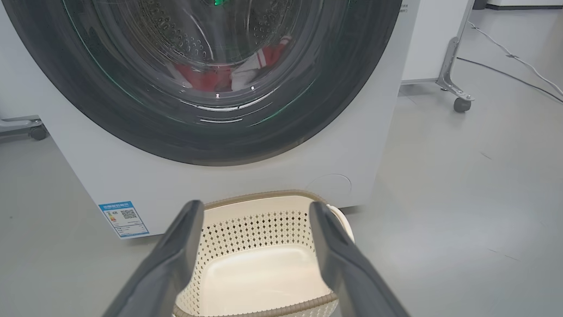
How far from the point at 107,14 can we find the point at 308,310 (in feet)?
1.546

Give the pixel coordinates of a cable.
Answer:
[527,84]

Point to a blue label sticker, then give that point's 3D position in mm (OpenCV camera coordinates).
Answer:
[124,219], at (-328, 127, 522)

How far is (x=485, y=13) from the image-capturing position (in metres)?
2.621

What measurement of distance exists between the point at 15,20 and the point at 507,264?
885 mm

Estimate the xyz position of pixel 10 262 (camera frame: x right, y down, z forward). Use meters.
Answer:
(-0.628, 0.236, 0.529)

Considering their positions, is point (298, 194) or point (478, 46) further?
point (478, 46)

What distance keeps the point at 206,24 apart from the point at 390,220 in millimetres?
550

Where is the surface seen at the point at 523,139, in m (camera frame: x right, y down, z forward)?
(0.791, -0.063, 0.916)

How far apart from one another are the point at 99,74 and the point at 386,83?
1.401 ft

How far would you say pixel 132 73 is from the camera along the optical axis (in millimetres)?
375

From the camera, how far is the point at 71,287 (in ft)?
1.582

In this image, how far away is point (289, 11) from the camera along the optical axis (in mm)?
401

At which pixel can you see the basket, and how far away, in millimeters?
(250, 268), 520 millimeters

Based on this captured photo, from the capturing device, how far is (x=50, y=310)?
1.451 feet

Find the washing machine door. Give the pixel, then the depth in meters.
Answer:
(206, 136), 0.397 meters

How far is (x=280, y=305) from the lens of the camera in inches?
17.90

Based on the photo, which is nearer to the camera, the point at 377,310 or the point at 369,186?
the point at 377,310

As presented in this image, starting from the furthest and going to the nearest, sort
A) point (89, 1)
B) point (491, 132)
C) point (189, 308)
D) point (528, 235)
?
point (491, 132)
point (528, 235)
point (189, 308)
point (89, 1)

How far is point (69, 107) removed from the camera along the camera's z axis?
379 millimetres

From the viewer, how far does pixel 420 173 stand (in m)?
0.776
